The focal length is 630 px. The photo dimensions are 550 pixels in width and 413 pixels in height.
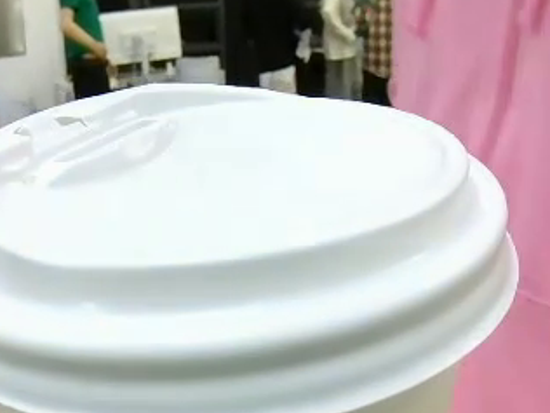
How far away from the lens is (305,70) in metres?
4.871

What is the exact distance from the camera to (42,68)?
19.633ft

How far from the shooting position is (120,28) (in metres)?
4.856

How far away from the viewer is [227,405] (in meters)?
0.061

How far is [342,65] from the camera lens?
4.914 metres

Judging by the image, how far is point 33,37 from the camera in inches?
231.01

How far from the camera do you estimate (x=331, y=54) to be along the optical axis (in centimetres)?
489.4

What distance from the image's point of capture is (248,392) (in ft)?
0.201

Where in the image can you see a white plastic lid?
(213, 248)
